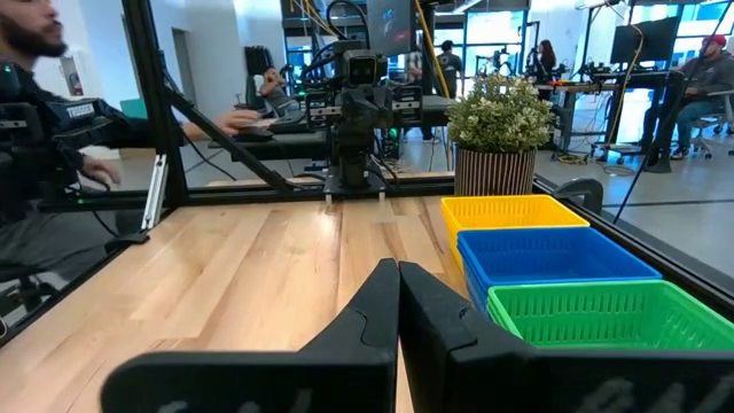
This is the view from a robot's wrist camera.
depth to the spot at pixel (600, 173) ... 3.57 m
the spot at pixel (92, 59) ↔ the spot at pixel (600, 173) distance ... 6.08 m
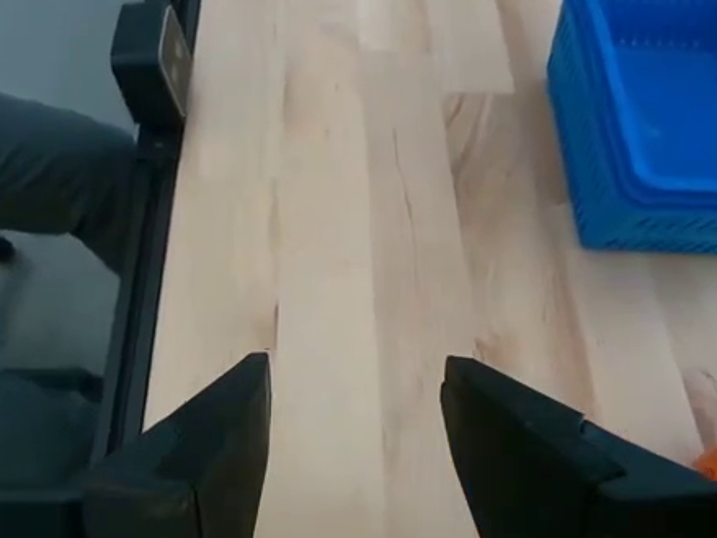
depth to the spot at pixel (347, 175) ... 0.28 m
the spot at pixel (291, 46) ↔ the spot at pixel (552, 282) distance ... 0.21 m
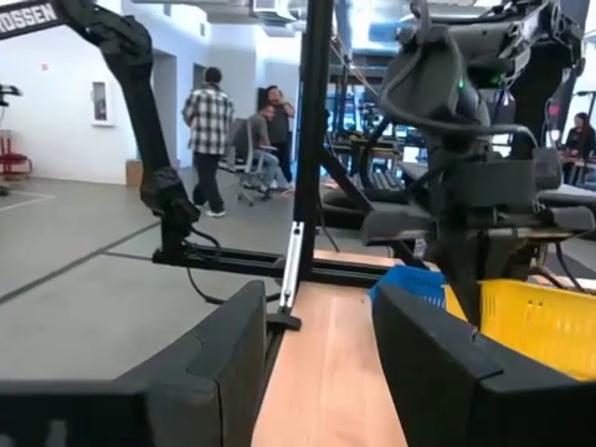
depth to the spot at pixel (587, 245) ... 4.25 m
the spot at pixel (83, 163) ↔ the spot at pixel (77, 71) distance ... 1.24 m
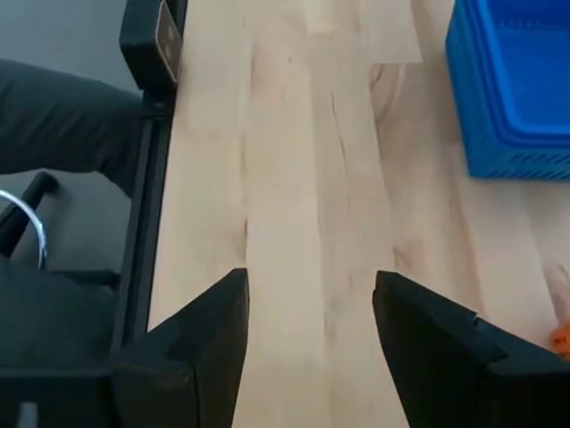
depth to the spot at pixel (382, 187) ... 0.26 m
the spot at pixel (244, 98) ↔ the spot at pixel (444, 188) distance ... 0.16 m
